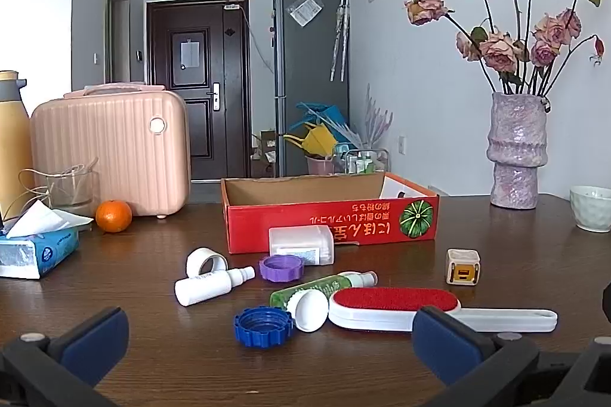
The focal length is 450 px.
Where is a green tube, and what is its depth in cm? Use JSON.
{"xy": [322, 284], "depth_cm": 45.2}
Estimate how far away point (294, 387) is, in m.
0.328
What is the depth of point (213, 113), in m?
4.969
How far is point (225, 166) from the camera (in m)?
5.119
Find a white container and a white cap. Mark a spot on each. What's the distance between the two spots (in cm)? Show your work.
White container: pixel (301, 246), depth ≈ 57.0 cm
White cap: pixel (311, 311), depth ≈ 41.8 cm
Difference in the image plane ≈ 4.8 cm
Depth difference = 57.0 - 41.8 = 15.2 cm
Straight-line distance = √(difference in the image plane² + depth difference²) = √(4.8² + 15.2²) = 15.9 cm
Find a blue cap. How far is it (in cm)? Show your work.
Position in the image: (262, 326)
Edges: (234, 332), (293, 323)
Apparent span = √((293 - 234)² + (332 - 323)²) = 60 px
Real span ≈ 5.3 cm
Distance from the camera = focal length × real span / apparent span = 450 × 5.3 / 60 = 39.8 cm
